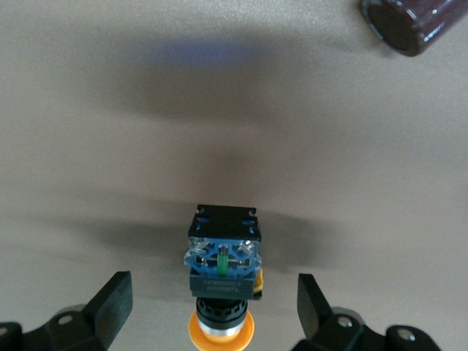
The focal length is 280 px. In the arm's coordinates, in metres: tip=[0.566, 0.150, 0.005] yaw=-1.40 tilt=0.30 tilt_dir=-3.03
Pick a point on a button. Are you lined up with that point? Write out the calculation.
Button: at (221, 281)
Where the gripper would land: (217, 279)
Error right in the picture: about 0.004 m
Error up in the picture: about 0.017 m
Picture right, in the arm's axes = (cos(yaw), sin(yaw)) = (cos(-1.40), sin(-1.40)) = (0.170, -0.985)
Picture up, in the arm's axes = (-sin(yaw), cos(yaw)) = (0.985, 0.170)
Move = error right * picture right + error up * picture up = 0.004 * (0.170, -0.985) + 0.017 * (0.985, 0.170) = (0.017, -0.001) m
Goal = tip + move = (0.566, 0.150) + (0.017, -0.001) = (0.583, 0.149) m
Length of the move = sqrt(0.017^2 + (-0.001)^2) = 0.017 m
Lined up (within 0.02 m)? 0.017 < 0.02, so yes
